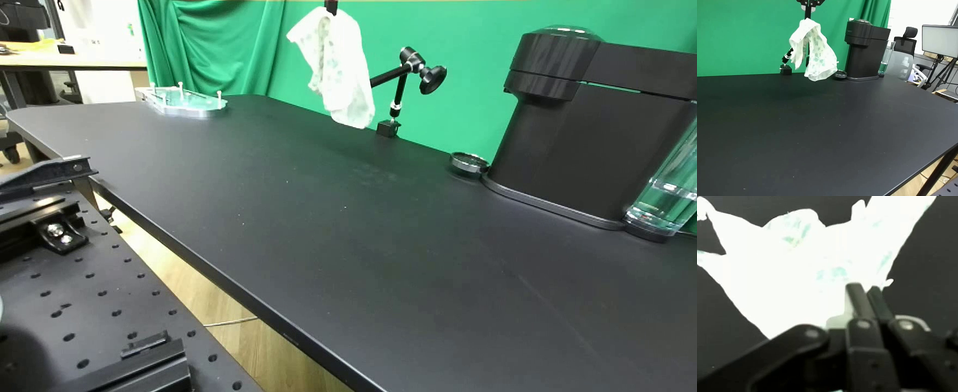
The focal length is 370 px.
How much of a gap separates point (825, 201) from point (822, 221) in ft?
0.077

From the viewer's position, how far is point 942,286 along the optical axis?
1.588ft

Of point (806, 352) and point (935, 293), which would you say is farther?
point (935, 293)

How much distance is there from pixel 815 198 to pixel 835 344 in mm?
320

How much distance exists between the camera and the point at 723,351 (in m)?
0.508

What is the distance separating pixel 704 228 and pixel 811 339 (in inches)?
13.84

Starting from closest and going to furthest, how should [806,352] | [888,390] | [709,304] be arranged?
[888,390]
[806,352]
[709,304]

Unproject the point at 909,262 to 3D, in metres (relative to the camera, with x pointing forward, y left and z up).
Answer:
(0.466, -0.100, 0.039)

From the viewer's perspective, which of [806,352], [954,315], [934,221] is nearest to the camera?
[806,352]

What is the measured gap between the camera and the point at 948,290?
487mm

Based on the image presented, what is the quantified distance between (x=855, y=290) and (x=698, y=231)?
32.1 cm

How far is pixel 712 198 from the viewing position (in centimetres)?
41.1

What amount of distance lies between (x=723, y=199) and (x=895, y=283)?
0.769ft

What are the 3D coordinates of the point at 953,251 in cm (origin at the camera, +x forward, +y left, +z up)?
(46.3, -15.3, 5.2)

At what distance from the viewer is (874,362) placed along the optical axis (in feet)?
0.333

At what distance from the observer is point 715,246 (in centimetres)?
43.6

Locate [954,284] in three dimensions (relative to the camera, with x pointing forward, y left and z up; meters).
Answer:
(0.484, -0.159, 0.013)

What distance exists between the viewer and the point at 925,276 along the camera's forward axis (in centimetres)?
47.6

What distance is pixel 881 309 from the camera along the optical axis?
146 mm

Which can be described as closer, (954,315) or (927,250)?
(927,250)

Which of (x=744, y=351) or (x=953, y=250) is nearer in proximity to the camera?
(x=953, y=250)

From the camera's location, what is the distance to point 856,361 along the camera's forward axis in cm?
10.2

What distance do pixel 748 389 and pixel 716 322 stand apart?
41.2 cm
